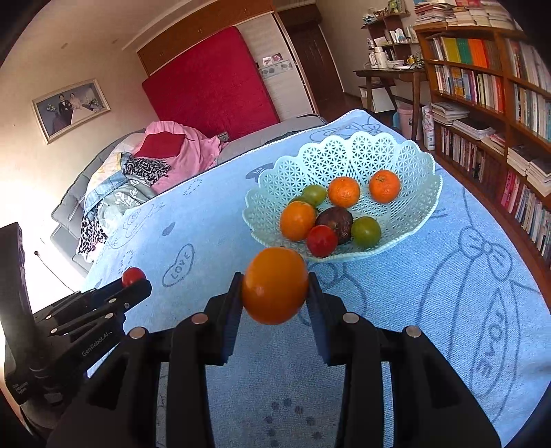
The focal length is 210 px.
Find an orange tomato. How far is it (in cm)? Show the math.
Location: (297, 220)
Opposite edges: (286, 237), (308, 203)
Apparent span = sqrt((308 - 286)^2 + (237 - 203)^2) = 40 px
Physical span: about 4.1 cm
Depth = focal length * physical span / apparent span = 210 * 4.1 / 40 = 21.5 cm
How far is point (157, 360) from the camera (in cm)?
6.3
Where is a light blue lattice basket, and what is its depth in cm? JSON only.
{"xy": [356, 158], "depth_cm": 27.3}
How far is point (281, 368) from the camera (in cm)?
14.8
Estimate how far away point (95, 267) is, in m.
0.416
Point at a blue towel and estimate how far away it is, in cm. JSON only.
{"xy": [276, 391], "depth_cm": 13.5}
